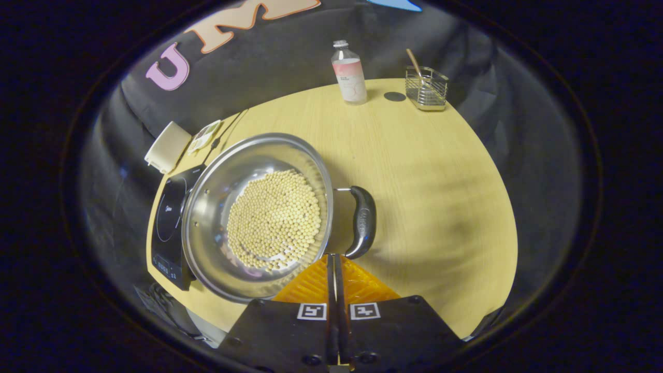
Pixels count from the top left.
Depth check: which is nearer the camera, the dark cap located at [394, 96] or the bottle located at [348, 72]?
the bottle
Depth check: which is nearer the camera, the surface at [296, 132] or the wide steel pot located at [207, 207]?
the wide steel pot located at [207, 207]
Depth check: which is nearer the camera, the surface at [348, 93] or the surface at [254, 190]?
the surface at [254, 190]
